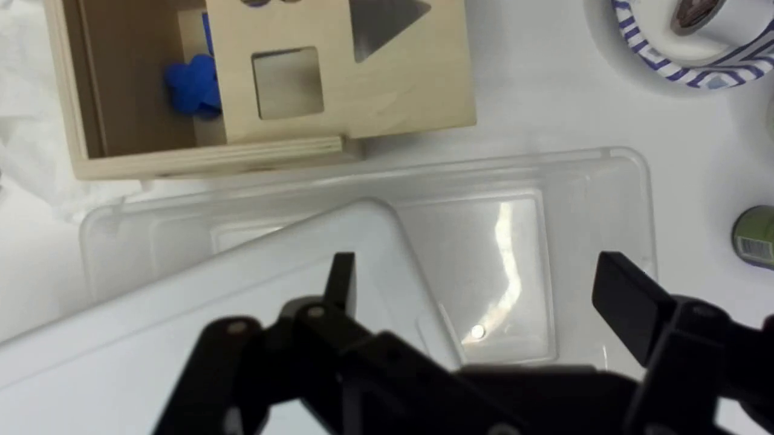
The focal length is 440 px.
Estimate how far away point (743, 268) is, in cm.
37.3
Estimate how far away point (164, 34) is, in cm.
31.8
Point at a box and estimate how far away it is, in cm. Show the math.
Location: (302, 49)
Edge pixels: (60, 90), (470, 81)
Span in pixels = √((470 − 60)² + (90 − 81)²) = 410 px
Real span ≈ 21.6 cm
Distance = focal length × real span / span in pixels = 440 × 21.6 / 410 = 23.2 cm
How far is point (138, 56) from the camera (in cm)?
28.5
